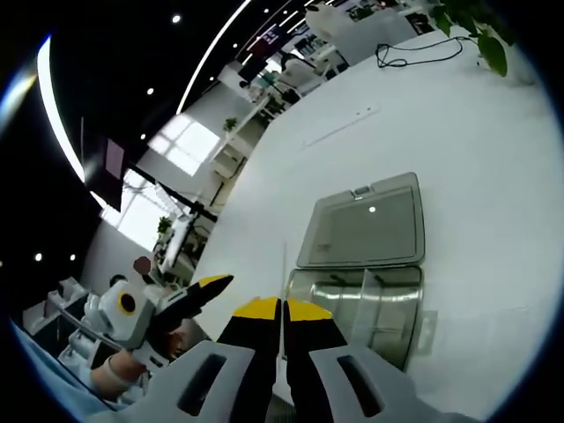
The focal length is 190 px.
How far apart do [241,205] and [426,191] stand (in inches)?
23.00

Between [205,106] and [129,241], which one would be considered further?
[205,106]

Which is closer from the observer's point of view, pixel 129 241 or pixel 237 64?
pixel 129 241

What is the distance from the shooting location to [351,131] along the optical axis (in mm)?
389

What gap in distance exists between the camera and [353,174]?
31.0cm

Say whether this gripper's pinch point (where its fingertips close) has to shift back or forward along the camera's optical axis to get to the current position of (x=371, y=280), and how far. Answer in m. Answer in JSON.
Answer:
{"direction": "forward", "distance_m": 0.033}

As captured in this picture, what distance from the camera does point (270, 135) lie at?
37.00 inches

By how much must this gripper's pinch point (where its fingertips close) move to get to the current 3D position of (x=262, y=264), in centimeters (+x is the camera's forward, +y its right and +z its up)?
(25.0, -4.7, -4.1)

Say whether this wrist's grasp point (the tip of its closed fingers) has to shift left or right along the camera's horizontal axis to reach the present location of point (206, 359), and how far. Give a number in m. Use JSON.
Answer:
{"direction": "left", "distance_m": 0.030}

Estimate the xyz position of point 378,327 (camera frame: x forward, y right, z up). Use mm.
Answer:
(152, 102, -119)

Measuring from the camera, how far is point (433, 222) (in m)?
0.163

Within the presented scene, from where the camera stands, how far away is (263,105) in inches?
126.59

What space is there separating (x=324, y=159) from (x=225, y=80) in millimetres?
6047

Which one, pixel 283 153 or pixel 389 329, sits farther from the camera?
pixel 283 153

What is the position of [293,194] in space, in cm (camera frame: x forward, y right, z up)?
(43.3, 2.4, 4.9)

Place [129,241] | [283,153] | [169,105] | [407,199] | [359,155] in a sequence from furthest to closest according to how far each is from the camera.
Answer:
[169,105]
[129,241]
[283,153]
[359,155]
[407,199]

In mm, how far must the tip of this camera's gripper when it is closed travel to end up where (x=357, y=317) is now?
67

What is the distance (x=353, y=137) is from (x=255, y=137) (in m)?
3.834

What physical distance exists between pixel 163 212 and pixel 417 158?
4953mm

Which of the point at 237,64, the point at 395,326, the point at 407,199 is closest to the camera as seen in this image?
the point at 395,326

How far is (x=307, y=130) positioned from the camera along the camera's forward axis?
0.592 m

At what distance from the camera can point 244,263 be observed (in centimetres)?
43.3

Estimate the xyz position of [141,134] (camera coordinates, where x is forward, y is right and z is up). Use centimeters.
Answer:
(354.6, -374.9, 214.6)

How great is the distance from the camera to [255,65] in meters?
2.624

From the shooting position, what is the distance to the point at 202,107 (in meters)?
4.716

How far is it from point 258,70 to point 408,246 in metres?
3.806

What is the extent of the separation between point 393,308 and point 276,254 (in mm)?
245
